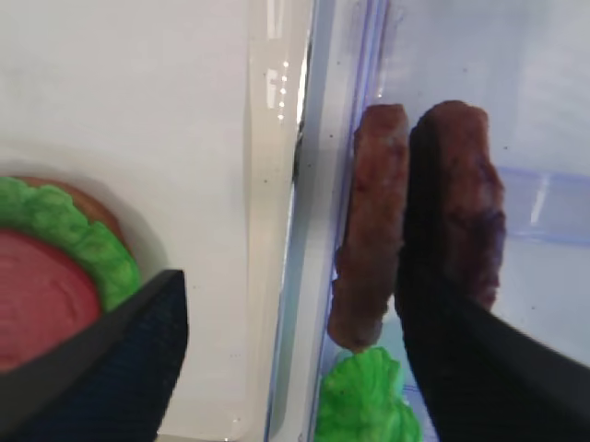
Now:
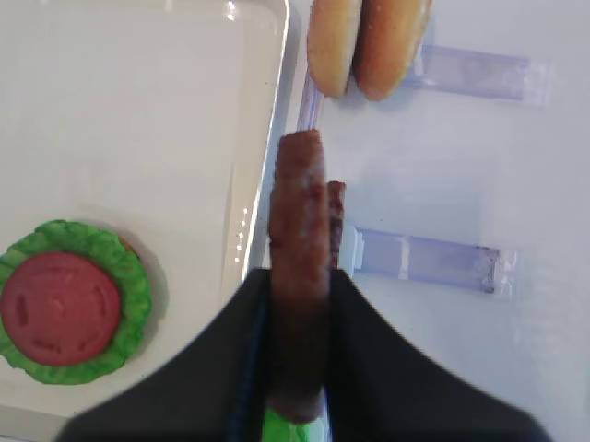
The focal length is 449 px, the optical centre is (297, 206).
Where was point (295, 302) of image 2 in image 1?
moved
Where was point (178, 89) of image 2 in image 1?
out of view
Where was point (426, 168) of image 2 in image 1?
out of view
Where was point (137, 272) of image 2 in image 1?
[115, 252]
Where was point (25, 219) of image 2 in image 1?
out of view
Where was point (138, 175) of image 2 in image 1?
[89, 84]
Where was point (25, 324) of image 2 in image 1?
out of view
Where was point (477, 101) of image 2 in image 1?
out of view
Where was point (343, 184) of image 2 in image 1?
[490, 114]
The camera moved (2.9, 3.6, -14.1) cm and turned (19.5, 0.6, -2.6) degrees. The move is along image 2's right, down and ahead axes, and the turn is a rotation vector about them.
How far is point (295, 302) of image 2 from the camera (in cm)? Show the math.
Same point in image 1: it moved, so can't triangulate
Depth: about 10.2 cm
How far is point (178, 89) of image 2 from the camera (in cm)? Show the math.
Same point in image 1: out of view, so can't triangulate
Depth: about 34.9 cm
